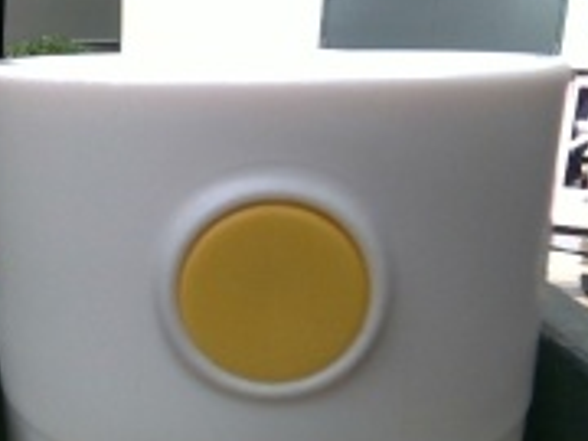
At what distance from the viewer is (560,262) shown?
1.698 m

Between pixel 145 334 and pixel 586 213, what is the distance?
174.1cm

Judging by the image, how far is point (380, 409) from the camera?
6.4cm

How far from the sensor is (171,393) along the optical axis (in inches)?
2.39

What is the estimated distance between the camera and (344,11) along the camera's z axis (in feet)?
12.138

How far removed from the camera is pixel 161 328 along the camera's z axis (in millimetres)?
59

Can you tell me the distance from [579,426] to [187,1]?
13.368 feet

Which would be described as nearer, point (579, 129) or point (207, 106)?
point (207, 106)

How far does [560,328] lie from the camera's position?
8.7 centimetres

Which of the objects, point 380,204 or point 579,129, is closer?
point 380,204

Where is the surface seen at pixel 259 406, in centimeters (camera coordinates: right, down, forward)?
(-0.3, 1.6, 6.1)

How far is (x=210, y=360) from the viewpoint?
5.9 centimetres

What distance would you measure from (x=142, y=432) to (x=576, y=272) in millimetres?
1682

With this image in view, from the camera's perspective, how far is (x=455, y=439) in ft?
0.225

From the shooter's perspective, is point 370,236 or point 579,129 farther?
point 579,129

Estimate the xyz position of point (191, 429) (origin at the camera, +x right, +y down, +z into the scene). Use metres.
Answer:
(-0.009, 0.019, 0.061)

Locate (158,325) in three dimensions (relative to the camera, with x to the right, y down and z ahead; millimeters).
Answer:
(-12, 9, 59)

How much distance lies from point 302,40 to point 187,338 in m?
3.842

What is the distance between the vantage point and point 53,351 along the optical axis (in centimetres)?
6.4

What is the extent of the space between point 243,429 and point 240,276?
14 mm

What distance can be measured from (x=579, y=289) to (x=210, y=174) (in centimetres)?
155.9
